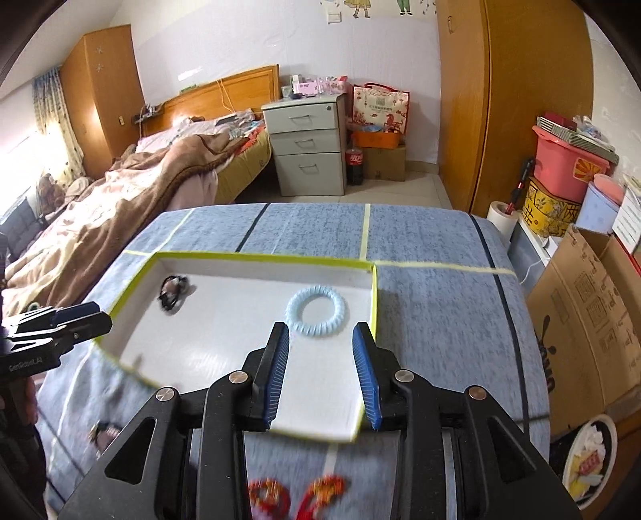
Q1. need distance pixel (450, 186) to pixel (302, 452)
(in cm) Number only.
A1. 139.6

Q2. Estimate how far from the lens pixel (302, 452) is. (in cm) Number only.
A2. 13.8

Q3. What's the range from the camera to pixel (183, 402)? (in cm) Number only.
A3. 6.5

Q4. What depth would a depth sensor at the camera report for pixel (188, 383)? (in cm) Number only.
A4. 17.9

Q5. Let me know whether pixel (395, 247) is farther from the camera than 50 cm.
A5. No.

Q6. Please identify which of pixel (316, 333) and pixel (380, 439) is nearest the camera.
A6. pixel (380, 439)

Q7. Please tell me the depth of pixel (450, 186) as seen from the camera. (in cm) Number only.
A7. 116.7

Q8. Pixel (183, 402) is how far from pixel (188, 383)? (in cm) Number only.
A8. 14.5

